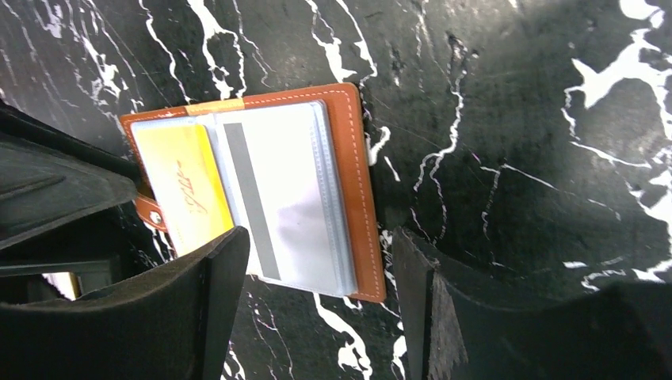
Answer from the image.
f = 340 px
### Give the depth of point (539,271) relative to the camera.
12.8 cm.

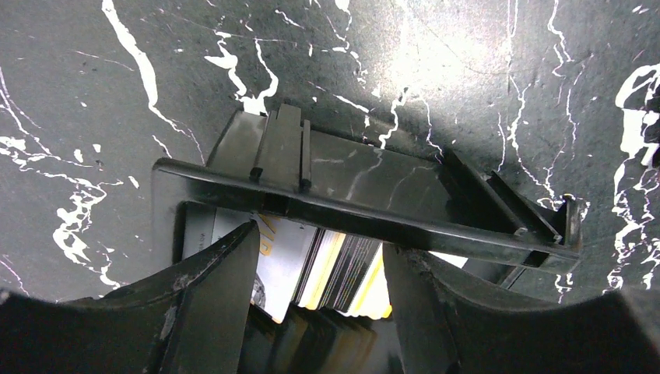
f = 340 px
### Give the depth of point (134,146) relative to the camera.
17.0 cm.

